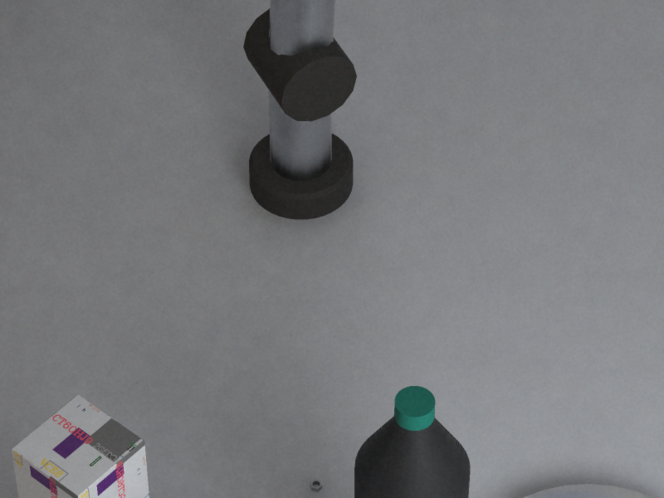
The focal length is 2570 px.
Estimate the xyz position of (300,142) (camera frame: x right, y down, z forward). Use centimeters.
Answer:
(-2.9, -10.0, 240.3)

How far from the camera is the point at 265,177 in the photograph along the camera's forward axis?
8.018 ft

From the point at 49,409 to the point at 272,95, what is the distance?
13.88 inches

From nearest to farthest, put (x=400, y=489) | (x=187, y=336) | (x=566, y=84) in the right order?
(x=400, y=489) → (x=187, y=336) → (x=566, y=84)

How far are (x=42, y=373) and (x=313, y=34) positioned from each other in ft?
1.28

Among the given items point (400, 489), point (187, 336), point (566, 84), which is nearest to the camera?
point (400, 489)

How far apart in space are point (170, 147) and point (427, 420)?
0.70 meters

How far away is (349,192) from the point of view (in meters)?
2.47

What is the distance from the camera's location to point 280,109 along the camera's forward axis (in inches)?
93.69

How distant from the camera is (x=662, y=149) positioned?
251.9 cm

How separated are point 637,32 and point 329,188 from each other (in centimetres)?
40.9

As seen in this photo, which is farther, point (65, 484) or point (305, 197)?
point (305, 197)

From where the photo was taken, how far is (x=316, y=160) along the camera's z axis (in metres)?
2.43

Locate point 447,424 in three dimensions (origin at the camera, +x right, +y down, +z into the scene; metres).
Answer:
(0.103, 0.156, 2.283)

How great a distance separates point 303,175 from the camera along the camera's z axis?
2.44 m

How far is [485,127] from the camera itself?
8.335ft

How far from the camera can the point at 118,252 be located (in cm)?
242.5

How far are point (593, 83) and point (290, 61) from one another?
0.40 m

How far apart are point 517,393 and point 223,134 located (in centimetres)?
43.0

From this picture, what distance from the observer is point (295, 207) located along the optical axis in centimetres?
243.6

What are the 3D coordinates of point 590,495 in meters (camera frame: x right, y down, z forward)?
(0.222, 0.212, 2.209)

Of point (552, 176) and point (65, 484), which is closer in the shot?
point (65, 484)
